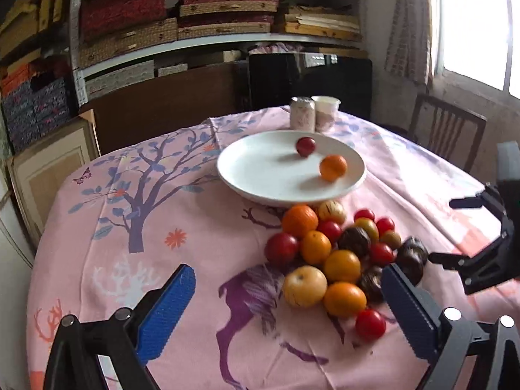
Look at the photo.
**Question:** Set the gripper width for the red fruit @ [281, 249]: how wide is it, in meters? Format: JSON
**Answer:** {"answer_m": 0.04}

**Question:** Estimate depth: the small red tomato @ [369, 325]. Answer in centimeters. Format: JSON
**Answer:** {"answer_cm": 17}

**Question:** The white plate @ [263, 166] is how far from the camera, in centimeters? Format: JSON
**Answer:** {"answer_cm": 42}

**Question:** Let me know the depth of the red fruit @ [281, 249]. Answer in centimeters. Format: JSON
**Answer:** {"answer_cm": 23}

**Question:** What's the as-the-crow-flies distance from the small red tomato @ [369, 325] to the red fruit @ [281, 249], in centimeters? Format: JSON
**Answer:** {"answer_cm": 12}

